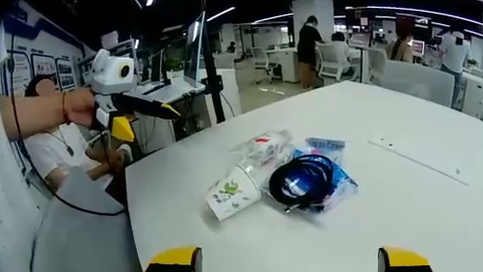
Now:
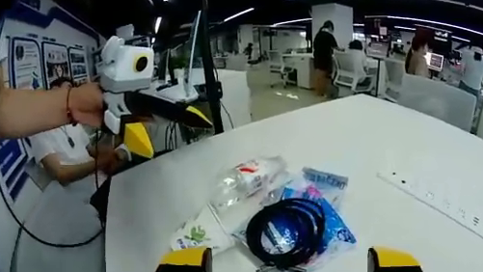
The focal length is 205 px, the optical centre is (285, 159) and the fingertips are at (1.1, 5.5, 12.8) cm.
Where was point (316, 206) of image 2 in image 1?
[325, 160]
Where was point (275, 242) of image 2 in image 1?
[294, 189]
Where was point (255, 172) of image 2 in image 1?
[268, 141]
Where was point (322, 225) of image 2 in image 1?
[331, 174]
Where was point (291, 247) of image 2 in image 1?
[309, 190]
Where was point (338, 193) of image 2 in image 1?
[337, 154]
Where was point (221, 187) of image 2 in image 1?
[241, 155]
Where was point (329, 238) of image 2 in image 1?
[337, 182]
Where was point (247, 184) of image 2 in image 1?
[262, 152]
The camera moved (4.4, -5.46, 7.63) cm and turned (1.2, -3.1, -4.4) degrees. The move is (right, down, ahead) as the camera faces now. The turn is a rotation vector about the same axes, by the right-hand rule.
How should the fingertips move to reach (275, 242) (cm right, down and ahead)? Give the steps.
Match in image 1: (294, 189)
Lens distortion: too large to triangulate
Depth: about 27.5 cm
Right of the camera: about -1.5 cm
Down from the camera: about 12.0 cm
Offset = (right, down, depth) - fingertips = (-1.5, 12.0, 27.5) - (1.1, 5.5, 12.8) = (-2.6, 6.5, 14.7) cm
Between the fingers? no
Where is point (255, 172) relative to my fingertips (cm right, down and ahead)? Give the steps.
Match in image 1: (268, 141)
Lens distortion: small
Corrected for the turn = (268, 141) rotated by (-1.2, 3.1, 4.4) degrees = (280, 145)
Shift in y = 145 - 172 = -27 px
Pixels from centre = 145 - 159 = -14 px
Depth = (focal length * move down - pixels from centre * move ahead) / shift = (205 * (-5.46) - (-14) * 7.63) / (-27) = (-1119.3 - (-106.82)) / (-27) = -1012.48 / (-27) = 37.5 cm
Right of the camera = (x - centre x) * depth / focal length = (255 - 285) * 37.5 / 205 = -5.5 cm
Down from the camera = (y - centre y) * depth / focal length = (172 - 159) * 37.5 / 205 = 2.4 cm
Offset = (right, down, depth) - fingertips = (-5.5, 2.4, 37.5) - (1.1, 5.5, 12.8) = (-6.6, -3.1, 24.7) cm
Between the fingers? no
